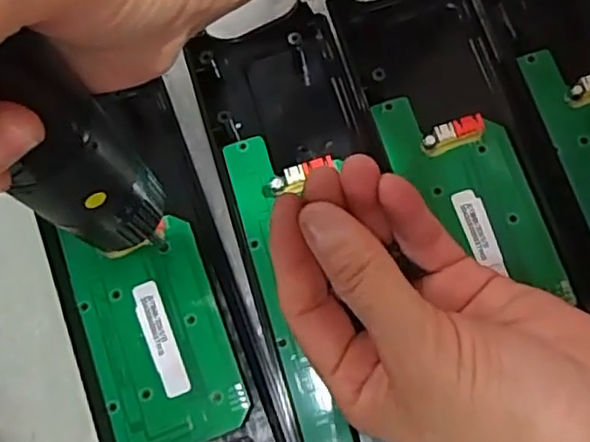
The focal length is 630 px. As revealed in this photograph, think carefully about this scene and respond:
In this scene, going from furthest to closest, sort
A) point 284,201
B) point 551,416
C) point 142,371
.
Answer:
1. point 142,371
2. point 284,201
3. point 551,416

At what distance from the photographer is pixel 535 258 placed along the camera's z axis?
0.26 meters

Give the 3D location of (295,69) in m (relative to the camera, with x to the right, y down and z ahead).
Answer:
(0.001, -0.072, 0.302)

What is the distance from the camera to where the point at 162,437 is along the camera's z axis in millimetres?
251

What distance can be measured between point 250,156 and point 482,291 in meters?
0.12

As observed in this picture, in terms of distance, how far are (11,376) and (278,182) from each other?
0.462 ft

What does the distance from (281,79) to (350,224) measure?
135 millimetres

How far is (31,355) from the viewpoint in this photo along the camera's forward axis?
0.28 m

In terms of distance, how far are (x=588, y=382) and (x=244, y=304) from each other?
0.488 feet

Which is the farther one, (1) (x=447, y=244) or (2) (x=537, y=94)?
(2) (x=537, y=94)

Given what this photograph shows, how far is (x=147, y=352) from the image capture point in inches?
10.34

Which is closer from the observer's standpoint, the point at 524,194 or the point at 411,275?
the point at 411,275

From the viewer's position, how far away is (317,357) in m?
0.20

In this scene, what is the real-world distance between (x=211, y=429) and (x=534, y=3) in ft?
0.79

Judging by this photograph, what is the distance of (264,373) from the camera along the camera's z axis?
0.26 meters

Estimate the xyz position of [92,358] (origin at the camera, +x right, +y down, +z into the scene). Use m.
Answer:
(-0.083, 0.057, 0.264)

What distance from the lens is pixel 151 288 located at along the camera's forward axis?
270 mm

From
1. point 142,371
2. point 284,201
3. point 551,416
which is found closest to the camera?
point 551,416

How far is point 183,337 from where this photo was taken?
0.863ft

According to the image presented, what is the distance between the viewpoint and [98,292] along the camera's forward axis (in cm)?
27.1

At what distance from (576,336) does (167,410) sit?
0.522 feet

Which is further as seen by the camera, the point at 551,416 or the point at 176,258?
the point at 176,258

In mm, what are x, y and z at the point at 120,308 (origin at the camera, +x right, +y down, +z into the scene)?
(-73, 37, 268)
